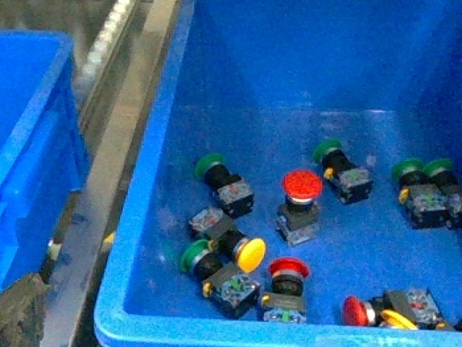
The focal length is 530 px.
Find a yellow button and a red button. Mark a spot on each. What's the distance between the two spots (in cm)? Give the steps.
Yellow button: at (252, 251), depth ≈ 51.2 cm
Red button: at (302, 185), depth ≈ 51.3 cm
Gap across the image ≈ 8.0 cm
Depth gap = 51.3 − 51.2 = 0.1 cm
Distance = √(gap across the image² + depth gap²) = √(8.0² + 0.1²) = 8.0 cm
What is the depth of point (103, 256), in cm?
50.2
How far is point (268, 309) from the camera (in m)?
0.466
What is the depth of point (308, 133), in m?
0.696
